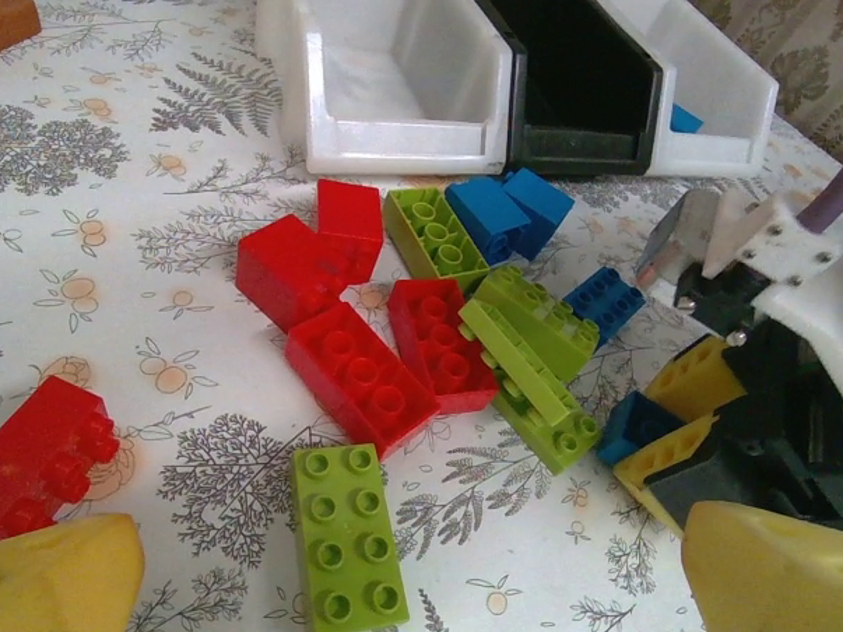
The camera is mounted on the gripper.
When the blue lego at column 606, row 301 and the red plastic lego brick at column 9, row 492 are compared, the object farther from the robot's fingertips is the blue lego.
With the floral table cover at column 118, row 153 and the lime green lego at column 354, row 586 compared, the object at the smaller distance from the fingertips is the lime green lego.
